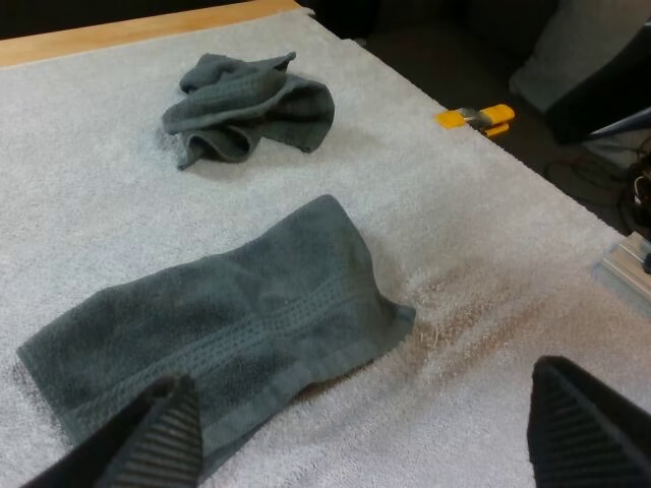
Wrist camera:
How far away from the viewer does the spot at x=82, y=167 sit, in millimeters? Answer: 544 millimeters
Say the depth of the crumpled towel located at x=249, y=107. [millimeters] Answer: 598 millimeters
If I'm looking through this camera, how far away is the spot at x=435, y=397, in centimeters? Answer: 46.3 centimeters
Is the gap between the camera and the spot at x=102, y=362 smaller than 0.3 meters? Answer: no
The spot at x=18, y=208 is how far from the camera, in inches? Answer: 19.5 inches
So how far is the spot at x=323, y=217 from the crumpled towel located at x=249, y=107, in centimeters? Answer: 14.4 centimeters
